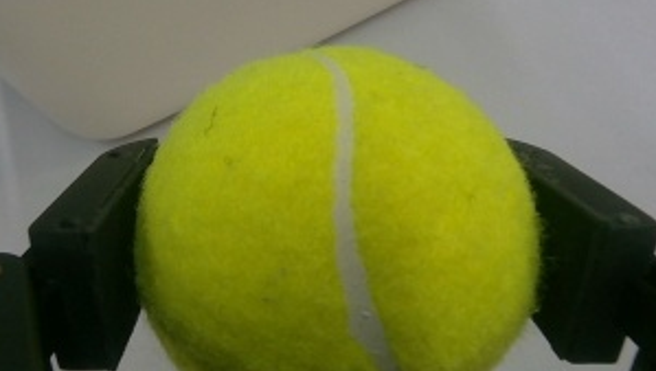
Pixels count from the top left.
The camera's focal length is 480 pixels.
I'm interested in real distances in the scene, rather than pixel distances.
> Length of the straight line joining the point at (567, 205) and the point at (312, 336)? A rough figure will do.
2 inches
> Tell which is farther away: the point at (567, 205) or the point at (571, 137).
The point at (571, 137)
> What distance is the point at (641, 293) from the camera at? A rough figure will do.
3 inches
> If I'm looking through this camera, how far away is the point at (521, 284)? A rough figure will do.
3 inches
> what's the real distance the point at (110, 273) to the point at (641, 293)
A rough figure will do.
3 inches
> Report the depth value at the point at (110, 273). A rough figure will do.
3 inches
